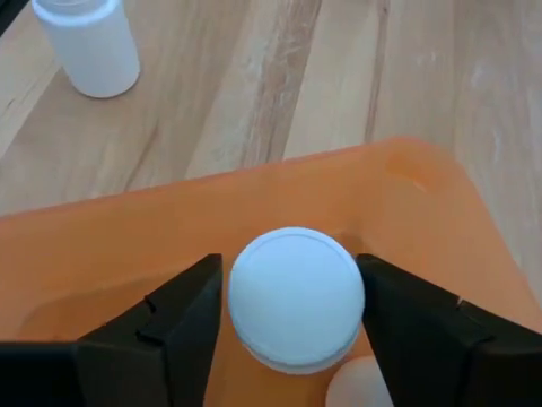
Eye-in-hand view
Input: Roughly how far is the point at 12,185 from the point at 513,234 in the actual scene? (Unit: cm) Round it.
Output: 25
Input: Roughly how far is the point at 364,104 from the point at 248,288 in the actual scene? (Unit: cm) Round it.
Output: 16
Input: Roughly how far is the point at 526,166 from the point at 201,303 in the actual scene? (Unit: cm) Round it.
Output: 21
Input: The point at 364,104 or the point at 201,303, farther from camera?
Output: point at 364,104
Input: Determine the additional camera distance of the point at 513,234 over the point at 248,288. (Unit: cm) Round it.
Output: 10
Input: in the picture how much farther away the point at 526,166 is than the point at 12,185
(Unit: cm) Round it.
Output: 4
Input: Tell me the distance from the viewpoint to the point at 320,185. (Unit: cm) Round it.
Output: 19
